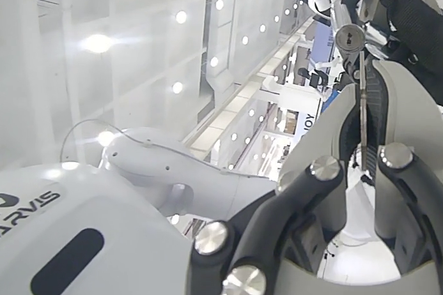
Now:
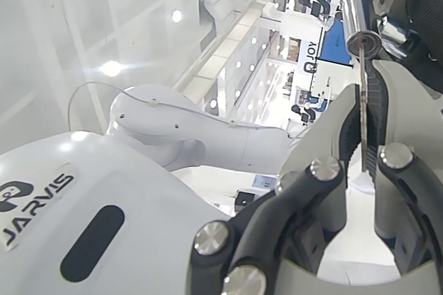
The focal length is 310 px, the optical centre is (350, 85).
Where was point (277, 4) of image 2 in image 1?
[277, 78]
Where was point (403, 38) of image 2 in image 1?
[384, 40]
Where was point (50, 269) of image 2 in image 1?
[20, 283]
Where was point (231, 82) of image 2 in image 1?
[225, 155]
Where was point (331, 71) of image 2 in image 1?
hidden
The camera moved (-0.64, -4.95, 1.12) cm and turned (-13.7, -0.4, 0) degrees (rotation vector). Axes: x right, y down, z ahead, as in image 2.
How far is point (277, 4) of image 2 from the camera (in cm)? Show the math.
Same point in image 1: (277, 78)
Lens distortion: small
Corrected for the turn = (277, 78) rotated by (13.7, 0.4, 0) degrees = (277, 2)
Disparity in y = 2 - 4 = -2 px, too small to triangulate
Estimated depth ≈ 601.7 cm
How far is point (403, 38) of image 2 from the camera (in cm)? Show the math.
Same point in image 1: (384, 40)
Lens distortion: small
Corrected for the turn = (384, 40) rotated by (13.7, 0.4, 0) degrees = (389, -40)
Disparity in y = -40 - 38 = -78 px
Pixels from centre = -40 - 85 = -125 px
Depth = (focal length * move down - pixels from centre * move ahead) / disparity = (310 * (-4.95) - (-125) * 1.12) / (-78) = (-1534.5 - (-140)) / (-78) = -1394.5 / (-78) = 17.9 cm
